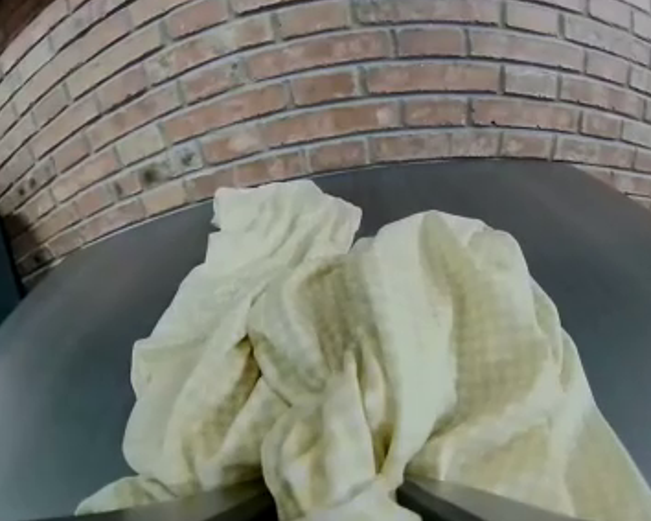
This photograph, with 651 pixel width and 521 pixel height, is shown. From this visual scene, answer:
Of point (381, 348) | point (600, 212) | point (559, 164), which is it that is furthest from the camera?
point (559, 164)

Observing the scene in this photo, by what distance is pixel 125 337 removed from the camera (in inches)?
8.78

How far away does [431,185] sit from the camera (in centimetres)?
38.3

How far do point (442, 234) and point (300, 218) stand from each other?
182 millimetres

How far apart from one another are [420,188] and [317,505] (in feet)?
1.247

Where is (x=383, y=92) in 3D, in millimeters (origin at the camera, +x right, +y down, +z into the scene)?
(88, -280, 445)

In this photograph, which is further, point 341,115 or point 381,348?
point 341,115

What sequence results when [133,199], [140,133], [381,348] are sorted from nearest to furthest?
[381,348] < [140,133] < [133,199]

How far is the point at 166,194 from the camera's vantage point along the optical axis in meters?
0.545

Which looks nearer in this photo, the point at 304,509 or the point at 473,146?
the point at 304,509

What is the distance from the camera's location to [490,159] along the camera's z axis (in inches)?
18.61

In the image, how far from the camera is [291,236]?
0.878 feet

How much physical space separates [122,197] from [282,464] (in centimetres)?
66.3

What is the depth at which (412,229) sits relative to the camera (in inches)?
5.38

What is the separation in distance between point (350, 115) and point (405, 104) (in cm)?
9.2

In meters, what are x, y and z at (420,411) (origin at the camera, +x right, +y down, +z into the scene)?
(0.034, 0.053, 0.085)

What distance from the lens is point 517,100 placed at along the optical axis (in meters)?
0.419

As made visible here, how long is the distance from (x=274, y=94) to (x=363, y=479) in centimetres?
52.9

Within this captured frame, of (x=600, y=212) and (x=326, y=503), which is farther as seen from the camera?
(x=600, y=212)

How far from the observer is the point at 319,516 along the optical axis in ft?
0.191

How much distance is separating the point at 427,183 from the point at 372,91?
190 millimetres

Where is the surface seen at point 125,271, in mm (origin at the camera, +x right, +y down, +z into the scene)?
(-281, 2, 360)

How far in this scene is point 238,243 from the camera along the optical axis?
0.255m
